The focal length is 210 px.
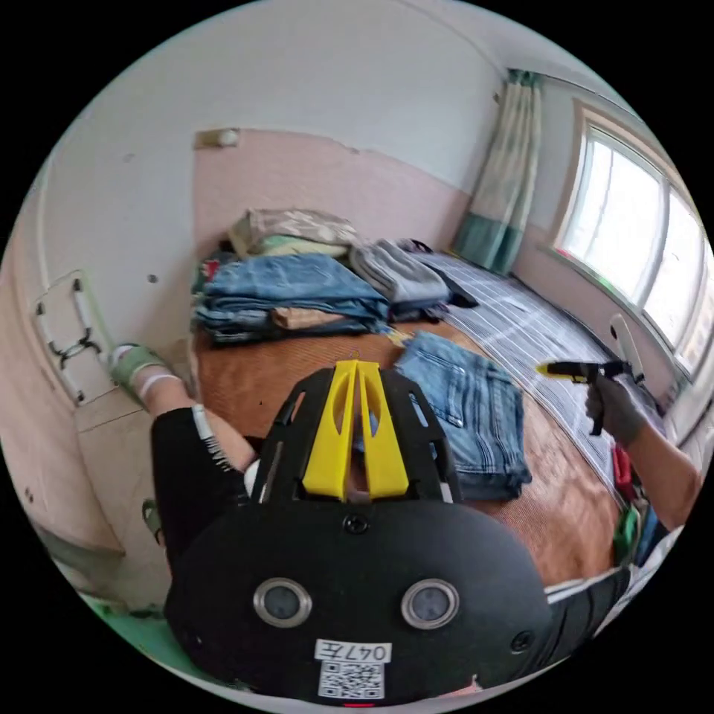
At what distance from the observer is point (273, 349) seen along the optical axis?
2.809ft

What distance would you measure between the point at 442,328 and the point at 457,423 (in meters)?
0.711

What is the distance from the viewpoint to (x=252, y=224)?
54.30 inches

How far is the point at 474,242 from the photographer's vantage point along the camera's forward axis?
126.43 inches

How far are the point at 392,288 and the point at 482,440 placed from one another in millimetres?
858

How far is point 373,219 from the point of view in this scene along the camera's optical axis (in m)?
2.464

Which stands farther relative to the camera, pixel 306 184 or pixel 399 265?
pixel 306 184

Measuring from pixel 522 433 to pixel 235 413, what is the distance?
1.130 m

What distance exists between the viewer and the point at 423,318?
1288 millimetres

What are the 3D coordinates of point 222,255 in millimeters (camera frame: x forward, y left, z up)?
(1560, 1282, 1009)

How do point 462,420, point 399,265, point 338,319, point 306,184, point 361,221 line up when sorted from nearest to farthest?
point 462,420
point 338,319
point 399,265
point 306,184
point 361,221

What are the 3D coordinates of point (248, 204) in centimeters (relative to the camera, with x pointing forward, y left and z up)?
(162.1, 115.2, 164.7)

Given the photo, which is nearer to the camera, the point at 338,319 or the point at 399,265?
the point at 338,319

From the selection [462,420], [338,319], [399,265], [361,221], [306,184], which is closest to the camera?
[462,420]

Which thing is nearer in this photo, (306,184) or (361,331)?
(361,331)

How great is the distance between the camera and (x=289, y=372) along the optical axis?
78.8 cm

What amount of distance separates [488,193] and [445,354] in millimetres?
4108

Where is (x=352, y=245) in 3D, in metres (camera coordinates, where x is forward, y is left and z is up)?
(1.512, 0.056, 0.932)

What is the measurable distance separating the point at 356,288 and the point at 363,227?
199.0 cm

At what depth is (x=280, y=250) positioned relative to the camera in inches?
49.90

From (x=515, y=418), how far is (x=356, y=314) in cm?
87.6

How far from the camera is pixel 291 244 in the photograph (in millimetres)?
1305

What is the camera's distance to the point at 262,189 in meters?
1.584
